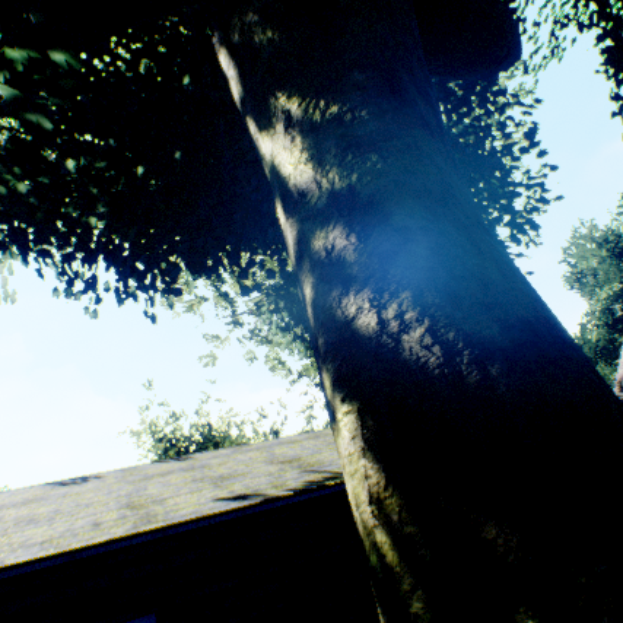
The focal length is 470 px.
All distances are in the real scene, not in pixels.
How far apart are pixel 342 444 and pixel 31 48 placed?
21.0 ft

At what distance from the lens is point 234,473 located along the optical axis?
9.03 metres

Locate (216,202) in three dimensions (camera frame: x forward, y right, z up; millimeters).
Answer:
(8399, -1684, 1999)

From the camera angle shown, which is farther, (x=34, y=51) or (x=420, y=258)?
(x=34, y=51)

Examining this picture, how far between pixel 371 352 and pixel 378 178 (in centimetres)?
98

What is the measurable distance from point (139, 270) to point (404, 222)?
10.2 m

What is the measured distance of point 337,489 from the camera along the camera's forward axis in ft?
23.3

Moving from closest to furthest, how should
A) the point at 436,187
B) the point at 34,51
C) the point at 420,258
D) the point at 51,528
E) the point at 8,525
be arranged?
the point at 420,258 < the point at 436,187 < the point at 34,51 < the point at 51,528 < the point at 8,525

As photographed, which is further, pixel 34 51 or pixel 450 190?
pixel 34 51

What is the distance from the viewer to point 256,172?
9849mm

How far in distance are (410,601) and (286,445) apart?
1027 cm

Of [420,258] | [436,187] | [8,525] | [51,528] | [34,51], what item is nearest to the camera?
[420,258]

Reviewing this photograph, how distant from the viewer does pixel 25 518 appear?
7.78 meters

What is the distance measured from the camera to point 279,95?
3114 millimetres

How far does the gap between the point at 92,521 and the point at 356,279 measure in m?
6.42

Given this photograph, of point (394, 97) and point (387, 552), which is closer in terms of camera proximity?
point (387, 552)

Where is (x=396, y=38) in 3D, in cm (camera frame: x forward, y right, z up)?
(328, 62, 199)

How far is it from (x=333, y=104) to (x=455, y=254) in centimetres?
133

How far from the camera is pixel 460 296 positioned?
6.97 feet

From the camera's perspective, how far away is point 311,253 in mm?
2680

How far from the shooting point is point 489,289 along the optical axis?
218cm

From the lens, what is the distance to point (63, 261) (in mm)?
9719

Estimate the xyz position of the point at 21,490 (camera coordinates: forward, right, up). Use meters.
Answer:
(10.87, -6.43, -3.95)
